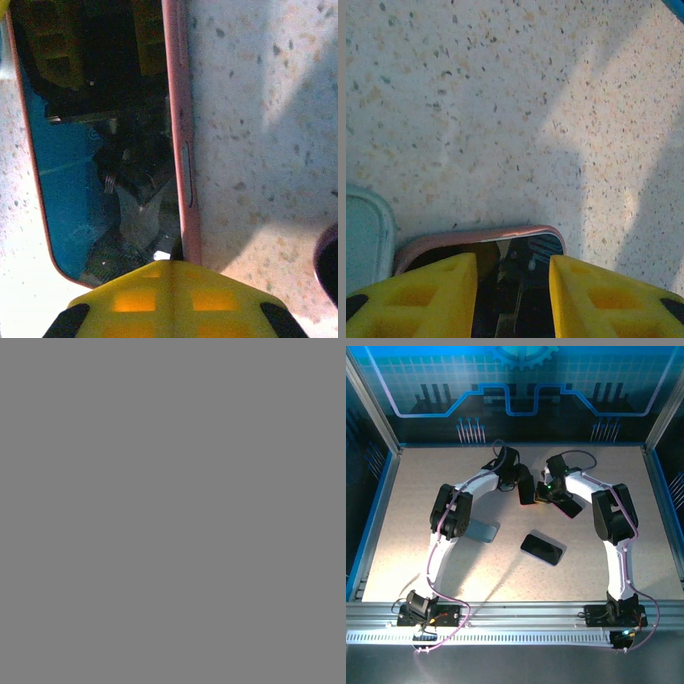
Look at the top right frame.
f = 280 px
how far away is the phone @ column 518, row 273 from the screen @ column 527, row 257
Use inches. 0.3 inches
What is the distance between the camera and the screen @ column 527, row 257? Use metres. 0.113 metres
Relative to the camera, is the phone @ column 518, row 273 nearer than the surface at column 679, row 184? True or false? true
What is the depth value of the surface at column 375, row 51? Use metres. 0.088 metres
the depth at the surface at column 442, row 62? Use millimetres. 102 millimetres
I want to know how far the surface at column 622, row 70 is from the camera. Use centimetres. 17.6 centimetres
